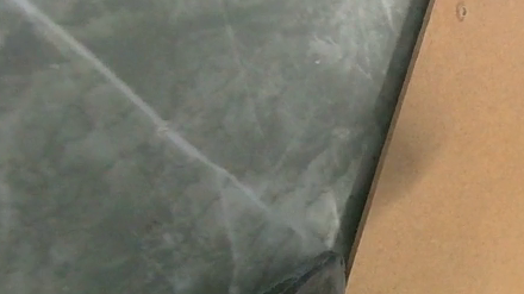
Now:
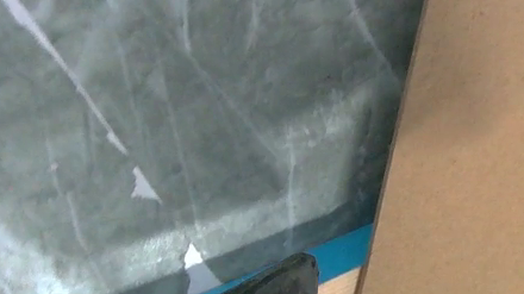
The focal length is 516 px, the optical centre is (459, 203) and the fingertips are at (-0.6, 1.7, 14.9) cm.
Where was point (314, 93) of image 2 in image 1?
[140, 251]
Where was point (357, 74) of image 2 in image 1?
[194, 203]
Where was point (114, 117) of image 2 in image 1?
out of view
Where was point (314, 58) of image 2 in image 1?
[123, 207]
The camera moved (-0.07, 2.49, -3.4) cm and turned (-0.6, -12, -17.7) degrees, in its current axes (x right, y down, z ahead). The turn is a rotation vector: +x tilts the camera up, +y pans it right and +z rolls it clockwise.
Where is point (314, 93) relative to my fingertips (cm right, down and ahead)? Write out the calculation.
Same point in image 1: (140, 251)
Lens distortion: small
Corrected for the turn = (140, 251) rotated by (0.6, 12, 17.7) degrees = (274, 167)
Parallax in y = 167 - 93 = 74 px
Pixels from centre = 167 - 203 = -36 px
Depth = (focal length * move down - pixels from centre * move ahead) / parallax = (516 * 2.49 - (-36) * (-3.4)) / 74 = (1284.84 - 122.4) / 74 = 1162.44 / 74 = 15.7 cm
Right of the camera = (x - centre x) * depth / focal length = (314 - 459) * 15.7 / 516 = -4.4 cm
Down from the camera = (y - centre y) * depth / focal length = (93 - 203) * 15.7 / 516 = -3.3 cm
From the fingertips = (right, down, depth) - fingertips = (-4.4, -3.3, 15.7) - (-0.6, 1.7, 14.9) = (-3.8, -5.0, 0.8) cm
Between the fingers? no
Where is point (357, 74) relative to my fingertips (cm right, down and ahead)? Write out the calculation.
Same point in image 1: (194, 203)
Lens distortion: small
Corrected for the turn = (194, 203) rotated by (0.6, 12, 17.7) degrees = (329, 139)
Parallax in y = 139 - 74 = 65 px
Pixels from centre = 139 - 203 = -64 px
Depth = (focal length * move down - pixels from centre * move ahead) / parallax = (516 * 2.49 - (-64) * (-3.4)) / 65 = (1284.84 - 217.6) / 65 = 1067.24 / 65 = 16.4 cm
Right of the camera = (x - centre x) * depth / focal length = (357 - 459) * 16.4 / 516 = -3.2 cm
Down from the camera = (y - centre y) * depth / focal length = (74 - 203) * 16.4 / 516 = -4.1 cm
From the fingertips = (right, down, depth) - fingertips = (-3.2, -4.1, 16.4) - (-0.6, 1.7, 14.9) = (-2.6, -5.8, 1.5) cm
Between the fingers? no
